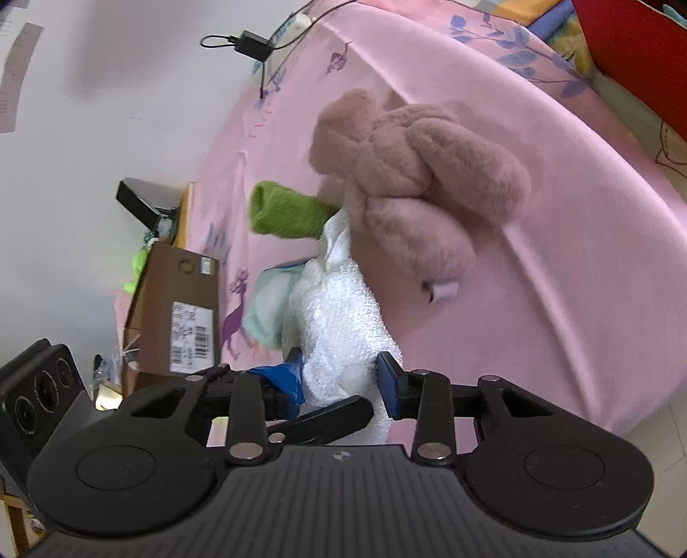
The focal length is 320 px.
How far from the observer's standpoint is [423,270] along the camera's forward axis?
0.511ft

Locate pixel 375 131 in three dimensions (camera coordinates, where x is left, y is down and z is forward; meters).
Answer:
(-0.020, -0.092, 0.186)

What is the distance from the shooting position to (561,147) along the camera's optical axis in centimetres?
13.3

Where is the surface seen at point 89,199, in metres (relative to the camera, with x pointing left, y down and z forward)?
(0.719, -0.225, 0.674)

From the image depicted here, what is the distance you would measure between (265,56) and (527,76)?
0.450 meters

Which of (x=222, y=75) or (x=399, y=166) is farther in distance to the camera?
(x=222, y=75)

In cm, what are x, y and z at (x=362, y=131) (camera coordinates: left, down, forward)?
(-1.2, -9.5, 19.1)

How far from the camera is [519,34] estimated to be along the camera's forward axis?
243 mm

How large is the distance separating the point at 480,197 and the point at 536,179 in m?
0.041

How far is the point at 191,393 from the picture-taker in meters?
0.075

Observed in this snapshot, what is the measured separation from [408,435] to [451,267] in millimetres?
104

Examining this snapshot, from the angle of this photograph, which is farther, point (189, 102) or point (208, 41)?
point (189, 102)

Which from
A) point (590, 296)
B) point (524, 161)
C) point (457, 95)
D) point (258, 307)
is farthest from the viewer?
point (258, 307)

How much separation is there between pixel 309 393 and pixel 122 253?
1032 mm

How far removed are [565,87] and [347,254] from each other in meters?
0.268

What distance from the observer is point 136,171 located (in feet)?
2.232

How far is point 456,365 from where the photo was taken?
0.534 feet

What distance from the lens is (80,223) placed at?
0.717 m

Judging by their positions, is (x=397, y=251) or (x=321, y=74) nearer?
(x=397, y=251)

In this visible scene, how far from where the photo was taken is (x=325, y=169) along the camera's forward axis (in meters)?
0.222

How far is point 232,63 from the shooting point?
55.5cm

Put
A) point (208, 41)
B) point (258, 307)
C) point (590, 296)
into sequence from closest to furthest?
point (590, 296)
point (258, 307)
point (208, 41)

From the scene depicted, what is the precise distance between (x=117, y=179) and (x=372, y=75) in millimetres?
753
